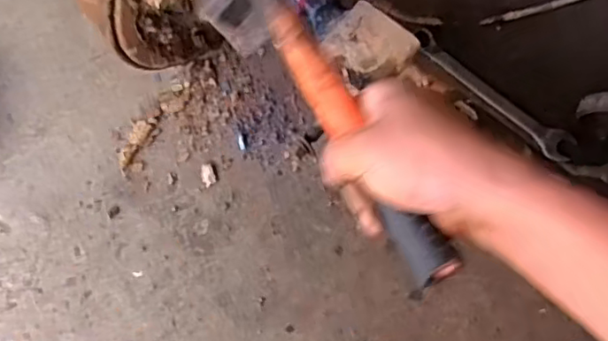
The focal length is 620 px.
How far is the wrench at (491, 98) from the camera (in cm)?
81.3
